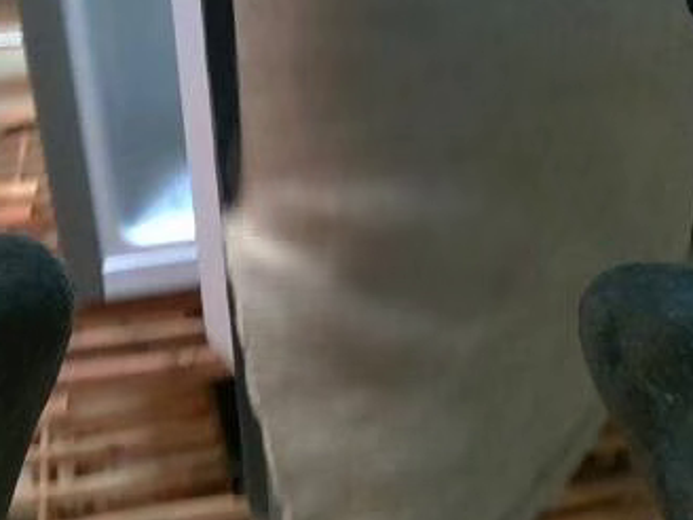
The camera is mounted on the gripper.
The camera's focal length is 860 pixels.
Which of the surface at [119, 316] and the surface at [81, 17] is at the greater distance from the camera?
the surface at [119, 316]

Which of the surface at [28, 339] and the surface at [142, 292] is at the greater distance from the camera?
the surface at [142, 292]

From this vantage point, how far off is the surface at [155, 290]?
49.9 centimeters

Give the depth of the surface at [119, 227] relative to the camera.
48.5 centimeters

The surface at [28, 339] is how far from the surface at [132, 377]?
38.9 centimeters

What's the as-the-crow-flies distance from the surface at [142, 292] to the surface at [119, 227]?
4.2 centimeters

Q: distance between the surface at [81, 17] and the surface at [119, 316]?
17.7 centimeters

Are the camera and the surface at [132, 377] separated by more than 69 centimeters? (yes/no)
no

